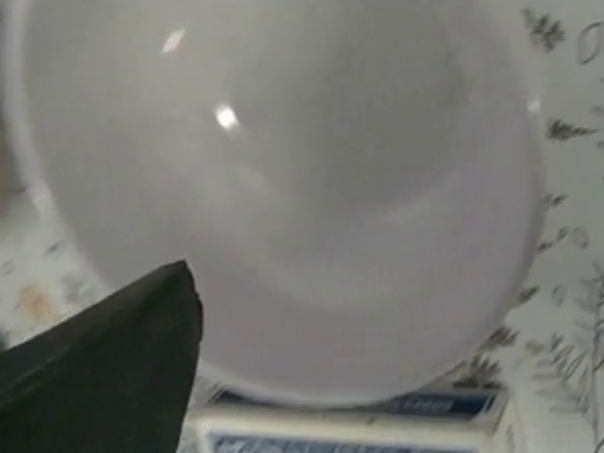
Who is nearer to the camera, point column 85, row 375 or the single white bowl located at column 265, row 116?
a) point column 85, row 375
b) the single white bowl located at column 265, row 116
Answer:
a) point column 85, row 375
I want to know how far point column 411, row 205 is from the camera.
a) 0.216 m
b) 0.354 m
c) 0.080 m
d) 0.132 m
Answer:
a) 0.216 m
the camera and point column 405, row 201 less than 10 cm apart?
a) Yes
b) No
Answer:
b) No
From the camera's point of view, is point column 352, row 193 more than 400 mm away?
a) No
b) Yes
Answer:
a) No
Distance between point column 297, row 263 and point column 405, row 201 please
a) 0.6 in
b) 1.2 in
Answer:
b) 1.2 in
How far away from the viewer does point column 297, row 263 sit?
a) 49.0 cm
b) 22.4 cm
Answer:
b) 22.4 cm
